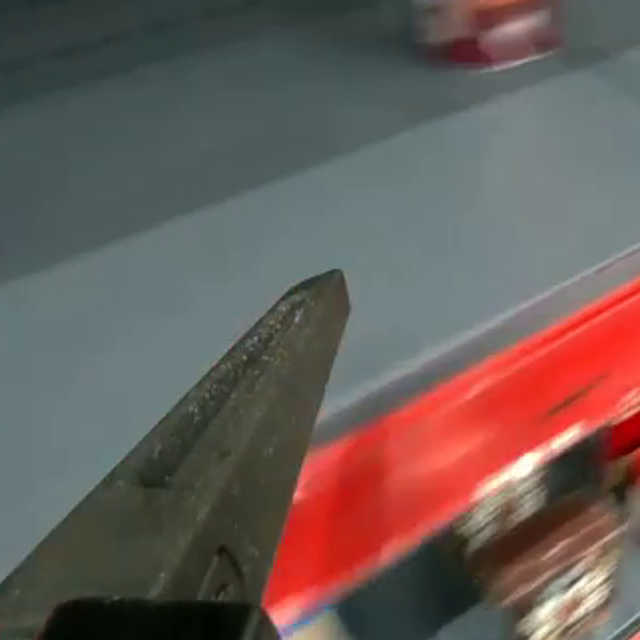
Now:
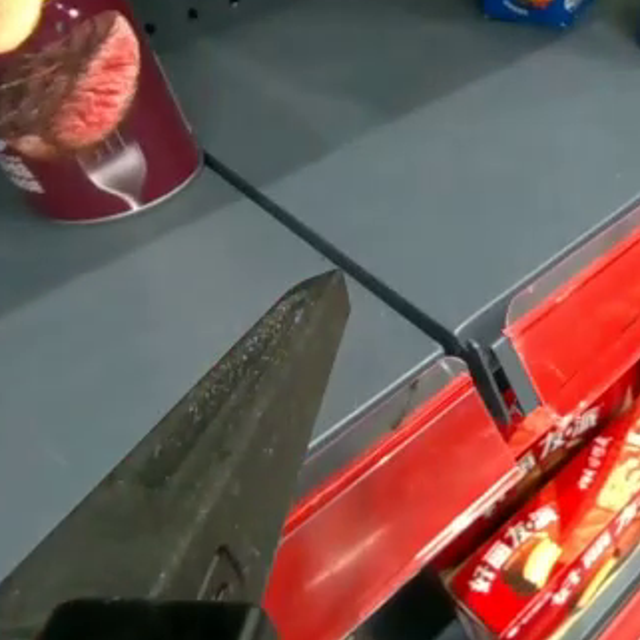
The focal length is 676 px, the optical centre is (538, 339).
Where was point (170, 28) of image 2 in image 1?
out of view
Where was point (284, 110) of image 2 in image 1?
[616, 6]
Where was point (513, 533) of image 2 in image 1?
out of view
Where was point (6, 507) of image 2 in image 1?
[502, 220]
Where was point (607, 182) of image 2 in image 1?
out of view
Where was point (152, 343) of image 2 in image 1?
[566, 142]
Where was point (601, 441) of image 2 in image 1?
out of view
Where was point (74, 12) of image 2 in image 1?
out of view
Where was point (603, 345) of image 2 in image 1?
out of view
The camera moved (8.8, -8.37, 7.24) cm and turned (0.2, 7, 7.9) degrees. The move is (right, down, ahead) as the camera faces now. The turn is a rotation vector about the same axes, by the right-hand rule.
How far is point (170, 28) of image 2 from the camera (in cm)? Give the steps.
Match in image 1: out of view, so can't triangulate
Depth by eye ≈ 35.6 cm
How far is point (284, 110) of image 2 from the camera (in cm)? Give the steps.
Match in image 1: (616, 6)
Lens distortion: small
Without the rotation = (616, 6) rotated by (-0.2, -7, -7.9) degrees = (487, 8)
Shift in x = 487 − 284 = 203 px
Pixels from centre = 487 − 538 = -51 px
Depth = (focal length × move right − pixels from centre × move ahead) ÷ shift = (676 × 8.8 − (-51) × 7.24) ÷ 203 = (5948.8 − (-369.24)) ÷ 203 = 6318.04 ÷ 203 = 31.1 cm
